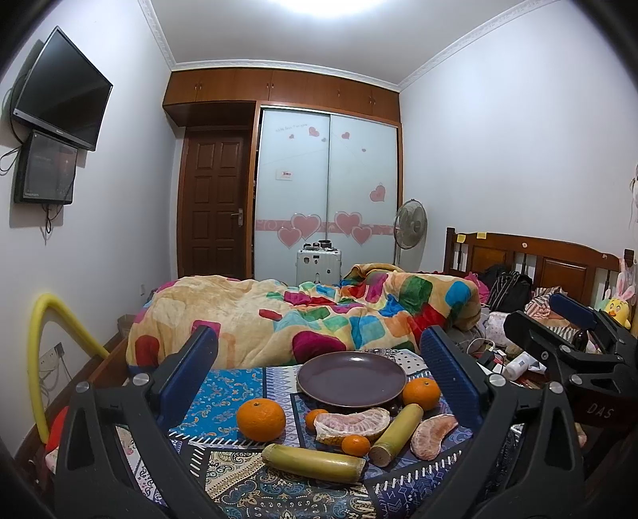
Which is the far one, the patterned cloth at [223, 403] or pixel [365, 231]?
pixel [365, 231]
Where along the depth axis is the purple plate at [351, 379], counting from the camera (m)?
~0.412 meters
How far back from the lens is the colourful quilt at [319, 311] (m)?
~0.902 meters
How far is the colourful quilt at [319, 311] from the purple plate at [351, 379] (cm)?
~49.4 centimeters
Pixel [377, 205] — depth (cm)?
~242.0 centimeters
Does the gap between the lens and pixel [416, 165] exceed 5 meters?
no
